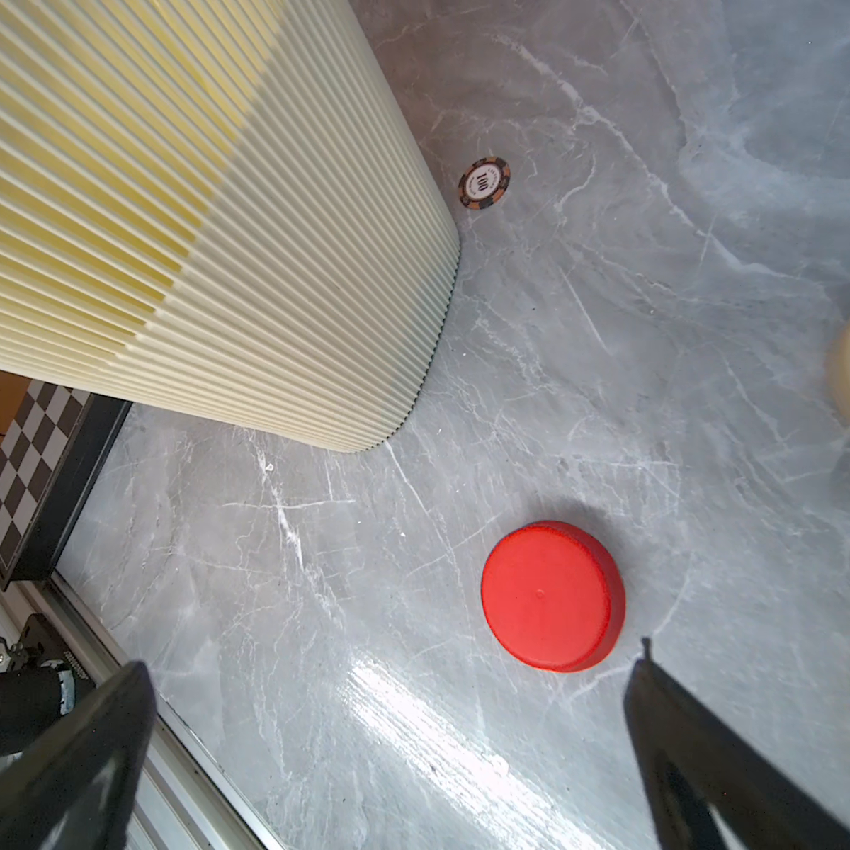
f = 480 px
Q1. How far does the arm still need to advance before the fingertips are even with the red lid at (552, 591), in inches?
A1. 4.5 inches.

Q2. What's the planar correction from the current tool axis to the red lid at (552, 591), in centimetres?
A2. Right 8.0 centimetres, then down 9.2 centimetres.

